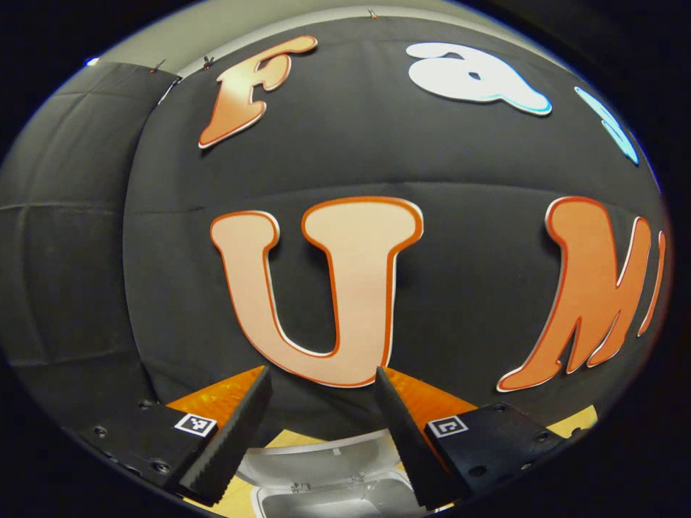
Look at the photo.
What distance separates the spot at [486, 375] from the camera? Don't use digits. two hundred forty-eight millimetres
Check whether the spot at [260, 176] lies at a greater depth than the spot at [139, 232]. no
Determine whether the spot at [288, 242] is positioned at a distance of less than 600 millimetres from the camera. yes
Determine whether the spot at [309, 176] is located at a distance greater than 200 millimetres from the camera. yes
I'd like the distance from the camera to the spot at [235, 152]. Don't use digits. three hundred twenty-six millimetres
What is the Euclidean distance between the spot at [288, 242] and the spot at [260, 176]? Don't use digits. one hundred twenty-seven millimetres
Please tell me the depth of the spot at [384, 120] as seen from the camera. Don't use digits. two hundred fifty-one millimetres
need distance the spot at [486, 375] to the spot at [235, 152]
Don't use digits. five hundred sixty-eight millimetres
